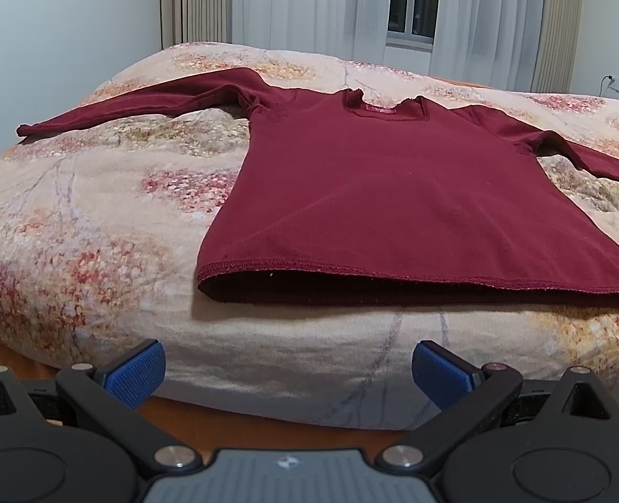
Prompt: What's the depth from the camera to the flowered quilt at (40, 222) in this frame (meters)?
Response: 0.272 m.

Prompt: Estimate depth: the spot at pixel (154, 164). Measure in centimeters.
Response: 36.2 cm.

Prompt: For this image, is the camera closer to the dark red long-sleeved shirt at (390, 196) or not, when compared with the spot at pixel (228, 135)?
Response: Yes.

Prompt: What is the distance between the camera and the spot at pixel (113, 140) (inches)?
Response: 17.1 in.

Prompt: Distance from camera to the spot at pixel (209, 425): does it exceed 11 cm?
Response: Yes.

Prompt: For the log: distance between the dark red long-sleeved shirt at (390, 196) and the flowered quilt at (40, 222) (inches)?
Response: 12.2 in.

